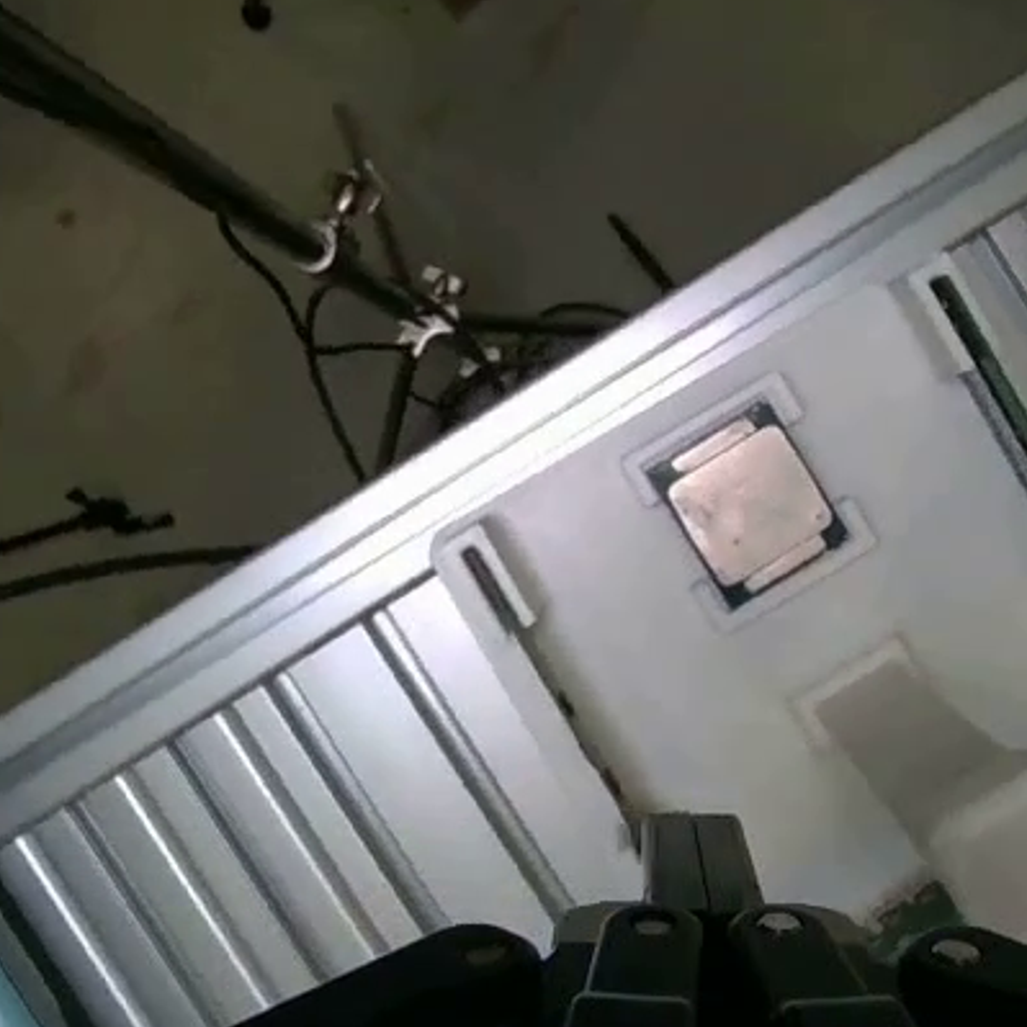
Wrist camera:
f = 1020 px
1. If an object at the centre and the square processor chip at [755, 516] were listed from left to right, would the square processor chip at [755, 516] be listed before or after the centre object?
after
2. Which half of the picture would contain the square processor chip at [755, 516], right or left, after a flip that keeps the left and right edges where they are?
right
